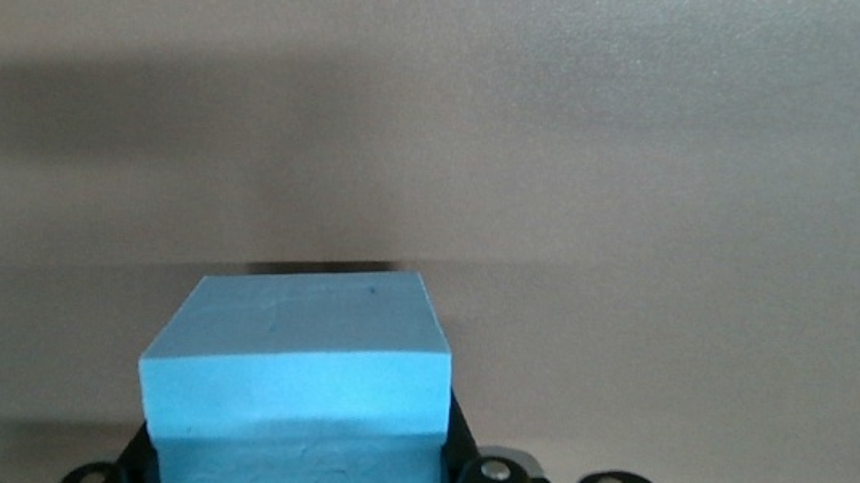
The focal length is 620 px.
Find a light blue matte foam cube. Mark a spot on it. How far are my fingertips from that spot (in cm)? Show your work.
Where the fingertips would meet: pixel (309, 409), depth ≈ 16.4 cm
Light blue matte foam cube: pixel (299, 389), depth ≈ 12.2 cm
Forward = object depth − fingertip depth = 12.2 − 16.4 = -4.2 cm
Right of the fingertips ≈ 0.1 cm
Down from the fingertips ≈ -1.9 cm
Straight-line distance = √(forward² + right² + down²) = √((-4.2)² + 0.1² + (-1.9)²) = 4.6 cm
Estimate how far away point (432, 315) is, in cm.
14.5
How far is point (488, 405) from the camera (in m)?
0.198
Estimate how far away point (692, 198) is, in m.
0.179
